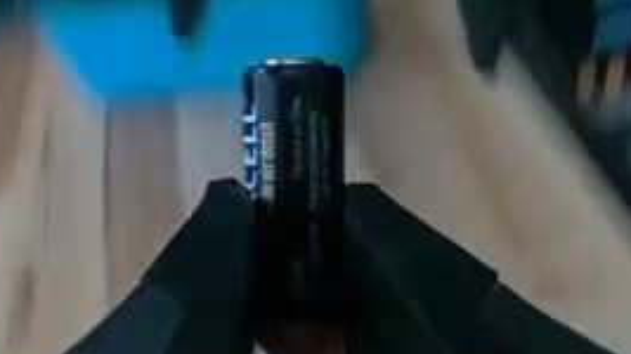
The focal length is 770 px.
[INFO] the surface at (107, 204) distance from lens (cm): 39.0
[INFO] the surface at (348, 326) distance from lens (cm): 9.7
[INFO] the surface at (183, 152) distance from lens (cm): 40.9
